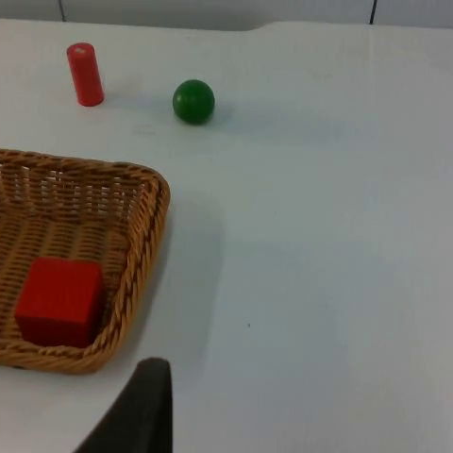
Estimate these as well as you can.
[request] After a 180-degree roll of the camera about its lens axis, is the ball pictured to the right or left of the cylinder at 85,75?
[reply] left
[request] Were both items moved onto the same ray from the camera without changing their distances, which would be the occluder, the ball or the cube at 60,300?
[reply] the cube
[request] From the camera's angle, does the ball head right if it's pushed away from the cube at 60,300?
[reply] yes
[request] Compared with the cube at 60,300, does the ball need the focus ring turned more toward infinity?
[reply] yes
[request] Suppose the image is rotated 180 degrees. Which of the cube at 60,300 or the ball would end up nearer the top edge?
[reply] the cube
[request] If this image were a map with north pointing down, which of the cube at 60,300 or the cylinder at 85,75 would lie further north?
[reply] the cube
